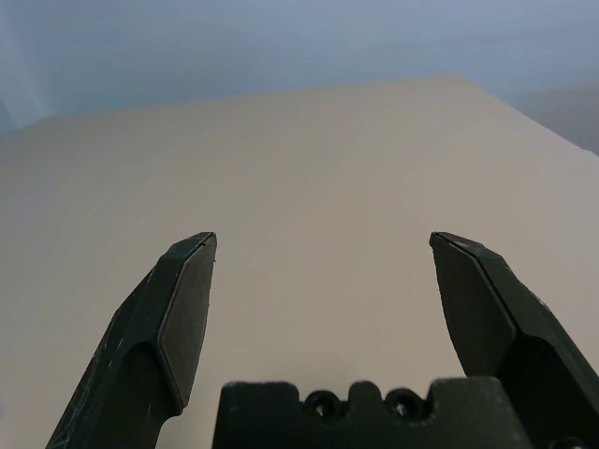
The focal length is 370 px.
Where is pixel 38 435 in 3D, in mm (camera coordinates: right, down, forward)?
(-134, 112, 194)

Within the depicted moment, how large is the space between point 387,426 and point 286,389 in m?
0.016

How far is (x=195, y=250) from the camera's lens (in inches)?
4.29

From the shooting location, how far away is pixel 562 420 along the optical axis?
6.8 cm

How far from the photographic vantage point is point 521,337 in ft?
0.246

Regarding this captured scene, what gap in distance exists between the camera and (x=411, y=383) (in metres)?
0.191

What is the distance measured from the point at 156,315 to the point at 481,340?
7.8cm

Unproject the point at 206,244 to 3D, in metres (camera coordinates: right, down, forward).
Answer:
(-0.027, 0.006, 0.117)

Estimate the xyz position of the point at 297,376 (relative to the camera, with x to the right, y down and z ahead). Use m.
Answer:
(0.002, 0.086, 0.208)

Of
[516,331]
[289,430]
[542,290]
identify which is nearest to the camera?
[289,430]

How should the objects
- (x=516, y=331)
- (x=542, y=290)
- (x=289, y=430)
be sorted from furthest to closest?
(x=542, y=290)
(x=516, y=331)
(x=289, y=430)

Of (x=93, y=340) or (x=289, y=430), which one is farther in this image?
(x=93, y=340)

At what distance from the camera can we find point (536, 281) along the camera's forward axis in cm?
24.5

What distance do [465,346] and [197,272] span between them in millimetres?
77

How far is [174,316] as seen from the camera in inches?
3.47

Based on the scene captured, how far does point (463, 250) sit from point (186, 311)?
78mm

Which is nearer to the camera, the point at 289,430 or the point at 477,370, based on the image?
the point at 289,430

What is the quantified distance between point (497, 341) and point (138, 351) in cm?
7.9

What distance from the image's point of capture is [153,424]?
0.081 m

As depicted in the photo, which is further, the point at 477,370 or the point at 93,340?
the point at 93,340

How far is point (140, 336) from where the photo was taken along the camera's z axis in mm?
78

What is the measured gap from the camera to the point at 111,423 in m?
0.066

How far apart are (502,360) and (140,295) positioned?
0.084 metres
